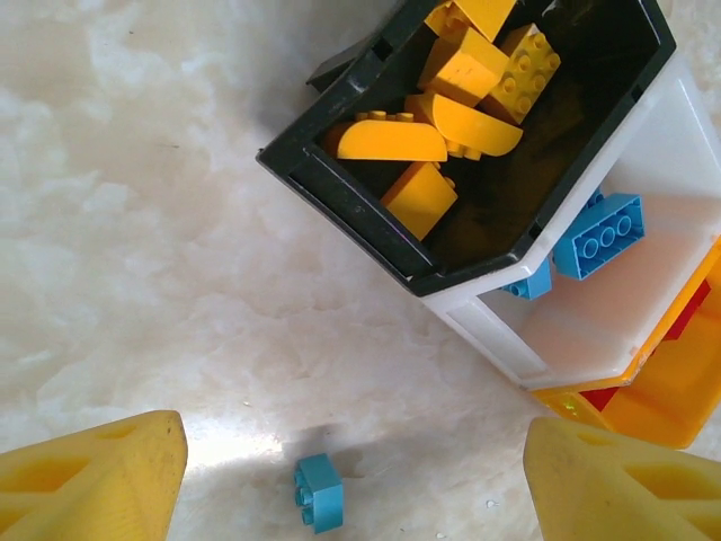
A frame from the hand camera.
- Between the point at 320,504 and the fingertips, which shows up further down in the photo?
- the point at 320,504
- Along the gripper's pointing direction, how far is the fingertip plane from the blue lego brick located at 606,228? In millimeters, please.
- 201mm
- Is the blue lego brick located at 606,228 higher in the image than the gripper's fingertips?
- yes
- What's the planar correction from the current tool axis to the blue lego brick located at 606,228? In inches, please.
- 6.4in to the right, then 1.0in down
